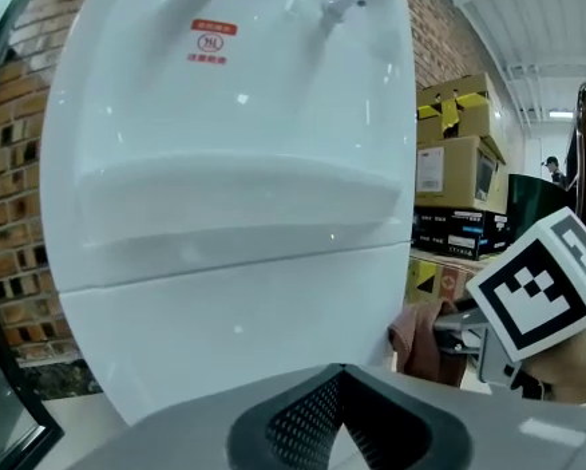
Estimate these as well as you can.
Measured from the camera, the cloth seen at 420,342 is fifteen centimetres away.
Measured from the camera, the spot at 300,309 is fourteen centimetres away.
Measured from the camera, the spot at 434,178 is fifty-six centimetres away.
Measured from the camera, the spot at 436,364 is fourteen centimetres away.
Measured from the camera, the spot at 177,339 is eleven centimetres away.
